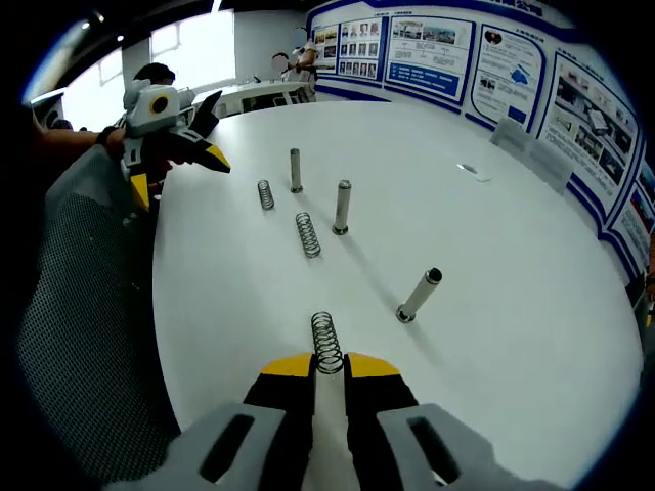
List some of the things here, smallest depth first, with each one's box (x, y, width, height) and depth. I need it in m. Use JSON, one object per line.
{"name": "metal pin", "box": [396, 268, 46, 55], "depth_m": 0.159}
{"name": "white table", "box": [154, 101, 488, 389], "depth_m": 0.215}
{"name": "metal pin", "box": [333, 180, 19, 55], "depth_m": 0.220}
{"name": "metal pin", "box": [291, 148, 12, 45], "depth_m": 0.268}
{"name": "small white object", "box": [457, 164, 35, 18], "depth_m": 0.389}
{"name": "white table", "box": [192, 80, 117, 37], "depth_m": 1.467}

